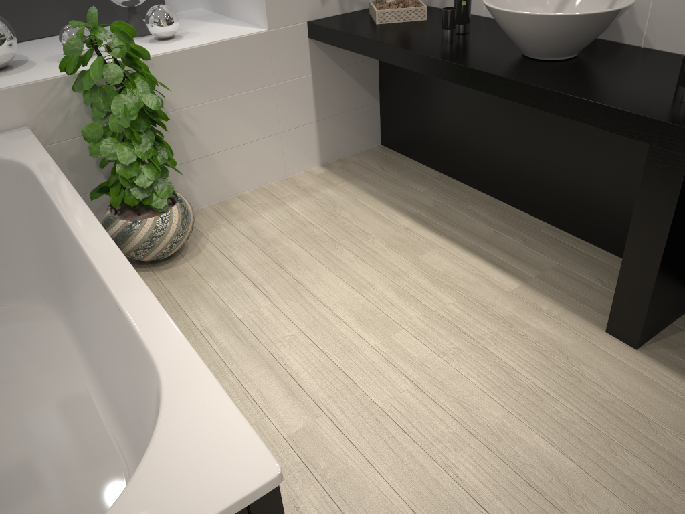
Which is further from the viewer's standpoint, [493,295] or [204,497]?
[493,295]

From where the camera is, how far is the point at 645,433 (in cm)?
184

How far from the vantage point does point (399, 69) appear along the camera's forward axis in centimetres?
341

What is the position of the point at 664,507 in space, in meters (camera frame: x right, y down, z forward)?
(0.89, 0.74, 1.63)

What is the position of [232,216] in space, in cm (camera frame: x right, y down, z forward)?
(-58, -11, 315)

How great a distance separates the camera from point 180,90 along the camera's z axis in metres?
2.91

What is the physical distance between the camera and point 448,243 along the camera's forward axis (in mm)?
2803

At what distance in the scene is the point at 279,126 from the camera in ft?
10.9

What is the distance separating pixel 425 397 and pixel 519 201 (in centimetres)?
137

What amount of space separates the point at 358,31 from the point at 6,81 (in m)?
1.59

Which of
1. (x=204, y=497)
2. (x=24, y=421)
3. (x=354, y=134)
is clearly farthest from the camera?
(x=354, y=134)

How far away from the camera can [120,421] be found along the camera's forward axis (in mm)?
1892

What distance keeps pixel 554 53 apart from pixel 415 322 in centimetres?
117

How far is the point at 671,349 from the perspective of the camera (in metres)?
2.14

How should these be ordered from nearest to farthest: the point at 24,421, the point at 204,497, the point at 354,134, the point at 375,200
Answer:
the point at 204,497
the point at 24,421
the point at 375,200
the point at 354,134

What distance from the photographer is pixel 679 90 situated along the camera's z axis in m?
1.86

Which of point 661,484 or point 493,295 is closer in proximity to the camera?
point 661,484

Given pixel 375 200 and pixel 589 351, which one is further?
pixel 375 200

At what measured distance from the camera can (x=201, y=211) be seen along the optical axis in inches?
127

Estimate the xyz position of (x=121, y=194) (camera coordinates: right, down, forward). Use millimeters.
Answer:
(-976, -190, 2618)

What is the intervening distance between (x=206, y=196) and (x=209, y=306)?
90 cm

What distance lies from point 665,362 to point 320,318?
1.27m

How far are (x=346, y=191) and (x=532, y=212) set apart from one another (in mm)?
995
